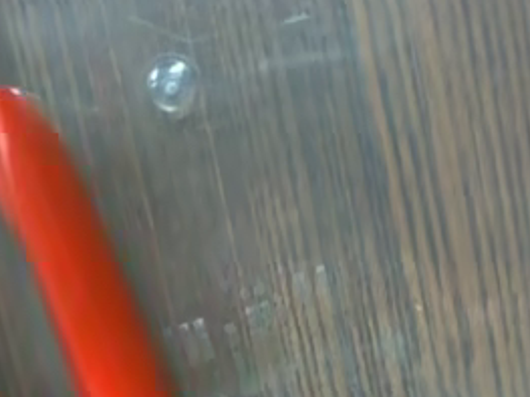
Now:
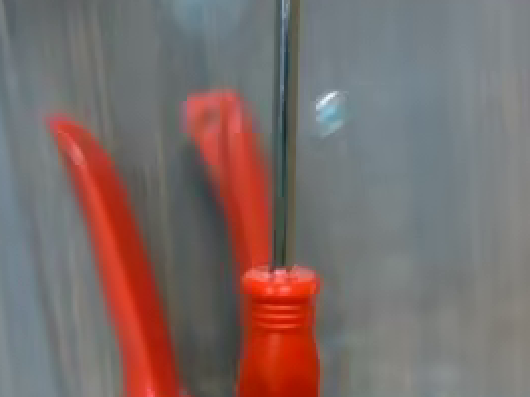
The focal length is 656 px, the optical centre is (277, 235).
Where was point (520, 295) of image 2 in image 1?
[490, 293]
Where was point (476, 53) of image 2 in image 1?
out of view
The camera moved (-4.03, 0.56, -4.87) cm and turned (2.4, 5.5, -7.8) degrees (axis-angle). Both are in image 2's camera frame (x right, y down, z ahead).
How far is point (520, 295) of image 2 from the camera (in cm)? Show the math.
Match in image 1: (490, 293)
Lens distortion: small
With the camera's turn undone = (490, 293) rotated by (-2.4, -5.5, 7.8) degrees = (412, 343)
Parallax in x = 412 - 520 = -108 px
Pixels from centre = 412 - 277 = 135 px
Depth = (focal length · move right - pixels from centre · move ahead) / parallax = (656 · (-4.03) - 135 · (-4.87)) / (-108) = (-2643.68 - (-657.45)) / (-108) = -1986.23 / (-108) = 18.4 cm
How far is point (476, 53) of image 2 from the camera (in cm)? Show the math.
Match in image 1: out of view, so can't triangulate
Estimated depth ≈ 17.4 cm
